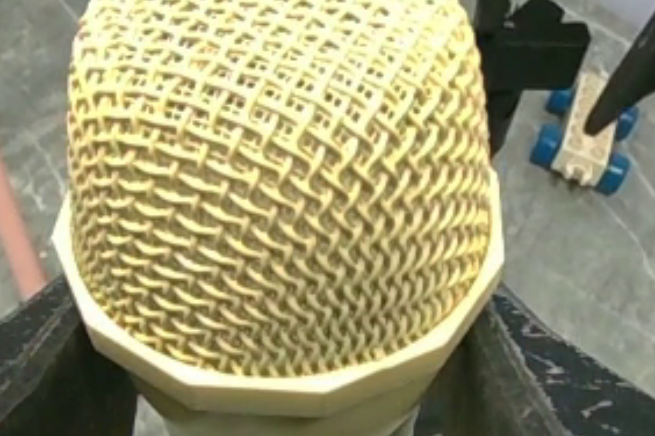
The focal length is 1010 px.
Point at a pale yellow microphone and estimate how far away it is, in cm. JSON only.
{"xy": [279, 219], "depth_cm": 9.1}
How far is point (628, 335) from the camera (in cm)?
58.2
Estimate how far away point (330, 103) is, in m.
0.089
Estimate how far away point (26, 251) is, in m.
0.463
